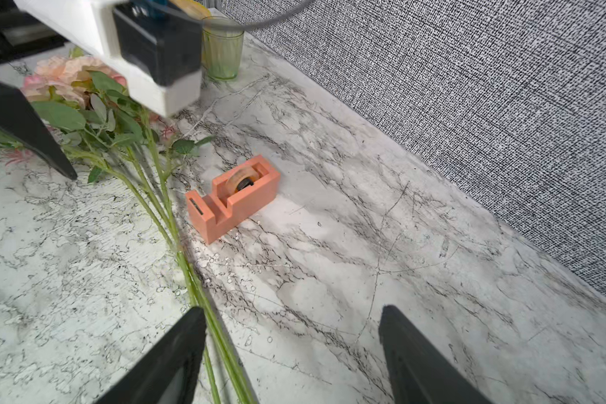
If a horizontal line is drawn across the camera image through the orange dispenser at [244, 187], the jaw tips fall below it.
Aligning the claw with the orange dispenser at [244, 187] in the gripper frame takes 0.068m to the left and 0.055m down.
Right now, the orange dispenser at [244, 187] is 0.232m from the gripper tips.
